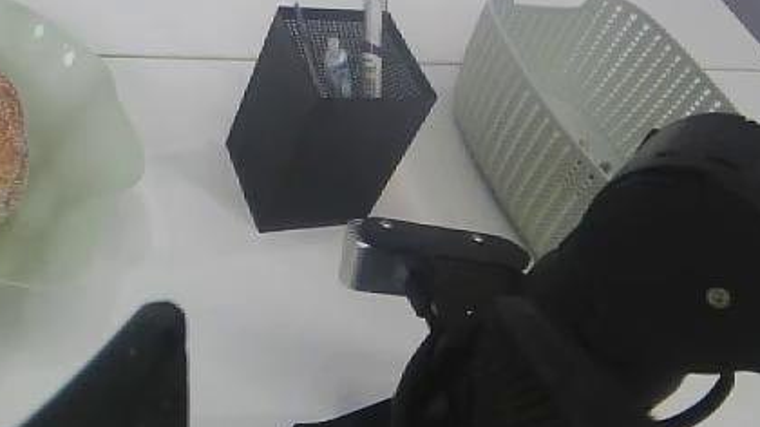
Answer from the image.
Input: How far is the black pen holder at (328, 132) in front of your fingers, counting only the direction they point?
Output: 12.6 inches.
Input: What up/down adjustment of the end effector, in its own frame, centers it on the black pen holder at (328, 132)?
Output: Down: 3.6 inches.
